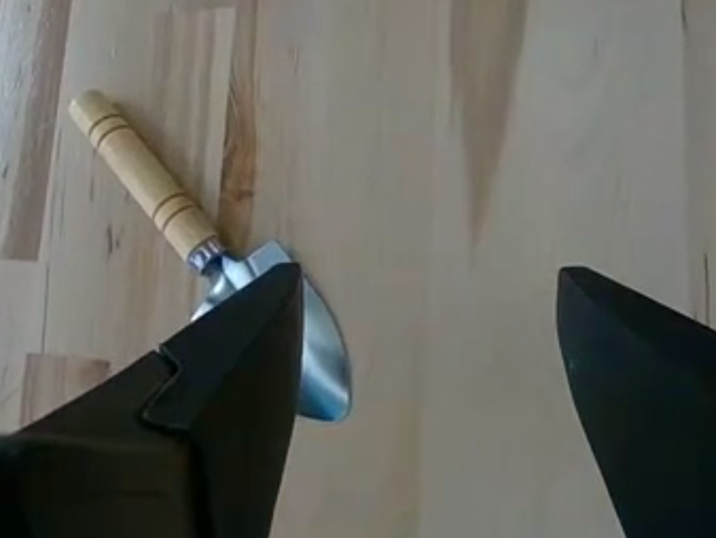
The distance separating the light wooden handle located at (181, 221) from the fingertips is 183 mm.
